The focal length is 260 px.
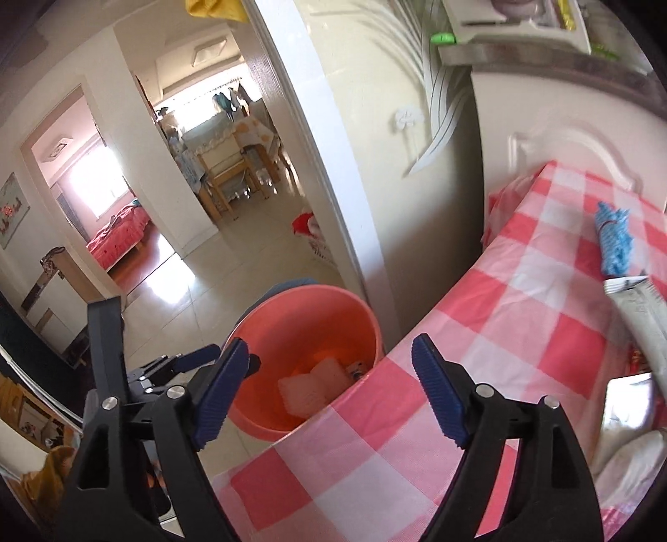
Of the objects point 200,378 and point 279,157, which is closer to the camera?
point 200,378

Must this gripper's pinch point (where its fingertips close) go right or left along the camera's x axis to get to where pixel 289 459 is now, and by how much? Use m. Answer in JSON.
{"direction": "left", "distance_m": 0.031}

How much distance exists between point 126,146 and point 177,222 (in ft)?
2.737

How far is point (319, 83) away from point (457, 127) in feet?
1.228

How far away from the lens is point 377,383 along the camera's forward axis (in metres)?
0.173

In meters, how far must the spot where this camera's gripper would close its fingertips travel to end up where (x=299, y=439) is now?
0.096

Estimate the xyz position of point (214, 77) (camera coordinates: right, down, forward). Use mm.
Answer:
(-2134, -3588, 3346)

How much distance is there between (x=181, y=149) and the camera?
1.739m

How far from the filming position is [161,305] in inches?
62.32

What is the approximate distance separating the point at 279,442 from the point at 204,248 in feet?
6.946

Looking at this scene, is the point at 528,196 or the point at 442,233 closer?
the point at 528,196

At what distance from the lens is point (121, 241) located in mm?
2692

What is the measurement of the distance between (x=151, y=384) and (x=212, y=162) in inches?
81.59

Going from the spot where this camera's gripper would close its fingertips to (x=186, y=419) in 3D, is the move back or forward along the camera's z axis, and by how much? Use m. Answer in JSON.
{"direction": "back", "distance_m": 0.067}

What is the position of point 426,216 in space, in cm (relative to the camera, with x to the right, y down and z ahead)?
(21.6, -12.4, 53.2)

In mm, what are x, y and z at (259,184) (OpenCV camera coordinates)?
(-674, -832, 2275)

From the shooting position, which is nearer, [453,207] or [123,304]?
[453,207]

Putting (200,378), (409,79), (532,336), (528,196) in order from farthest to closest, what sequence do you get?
(409,79)
(528,196)
(532,336)
(200,378)

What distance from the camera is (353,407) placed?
16.6 centimetres

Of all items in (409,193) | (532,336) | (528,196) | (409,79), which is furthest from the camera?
(409,193)

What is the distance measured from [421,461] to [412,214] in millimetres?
464

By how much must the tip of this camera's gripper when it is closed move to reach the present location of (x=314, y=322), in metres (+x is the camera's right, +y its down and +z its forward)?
(-0.025, 0.047, 0.283)

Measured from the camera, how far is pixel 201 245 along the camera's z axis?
2059mm

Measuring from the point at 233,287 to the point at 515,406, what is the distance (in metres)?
1.485

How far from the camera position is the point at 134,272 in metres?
2.413

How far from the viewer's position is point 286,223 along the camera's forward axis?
173.0 centimetres

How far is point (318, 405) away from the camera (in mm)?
385
